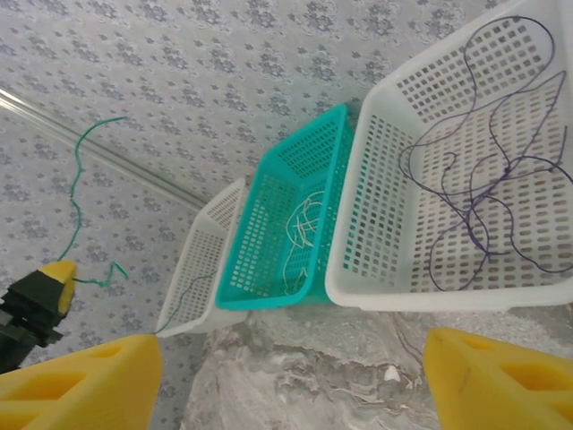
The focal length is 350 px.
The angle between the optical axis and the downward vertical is 62°.
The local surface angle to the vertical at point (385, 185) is 15°.
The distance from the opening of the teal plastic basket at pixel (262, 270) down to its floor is 10.1 cm.
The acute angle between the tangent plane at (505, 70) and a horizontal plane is 73°.
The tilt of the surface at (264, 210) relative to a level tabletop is 79°.
